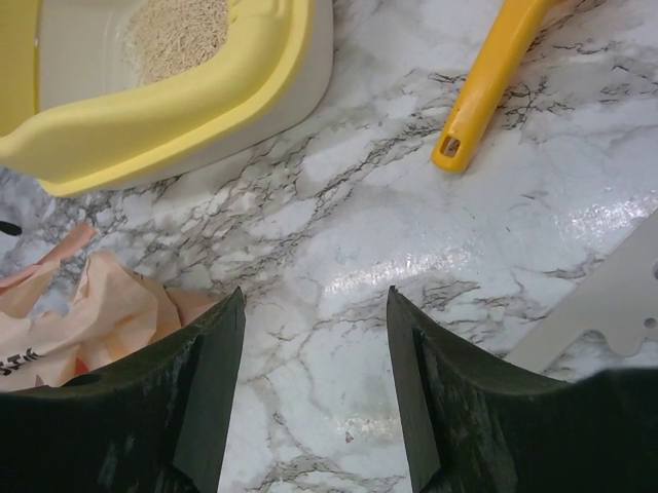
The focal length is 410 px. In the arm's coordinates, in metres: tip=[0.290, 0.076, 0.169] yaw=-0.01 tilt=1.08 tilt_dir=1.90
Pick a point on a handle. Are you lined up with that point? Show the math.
Handle: at (515, 30)
Spot straight below the gripper: (442, 297)
Offset right in the picture ≈ 0.061 m
Offset up in the picture ≈ 0.152 m
Picture right, in the arm's axes = (cos(yaw), sin(yaw)) = (cos(-0.01), sin(-0.01)) = (1.000, -0.010)
Picture up, in the arm's axes = (-sin(yaw), cos(yaw)) = (0.010, 1.000)
Move = offset right × picture right + offset up × picture up = 0.061 × (1.000, -0.010) + 0.152 × (0.010, 1.000) = (0.063, 0.151) m
Goal = tip + move = (0.290, 0.076) + (0.063, 0.151) = (0.353, 0.227) m
Distance to move = √(0.063² + 0.151²) = 0.164 m
Lined up (within 0.02 m)? 0.164 ≥ 0.02, so no
